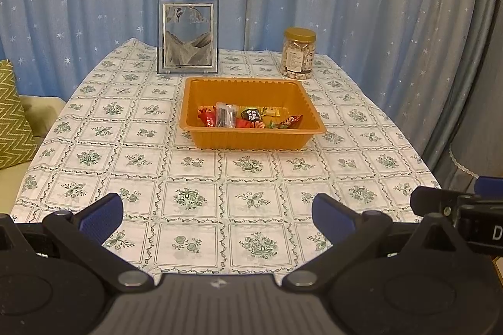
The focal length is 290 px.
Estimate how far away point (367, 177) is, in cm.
50.1
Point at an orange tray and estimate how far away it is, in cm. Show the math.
Location: (253, 139)
Endpoints: (180, 111), (319, 115)
Span in the image = sqrt((319 - 180)^2 + (115 - 111)^2) = 139 px
Real span ≈ 27.8 cm
Depth = focal length * real span / span in the image = 290 * 27.8 / 139 = 58.0 cm
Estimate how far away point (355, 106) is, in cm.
72.1
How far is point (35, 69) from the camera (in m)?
1.116
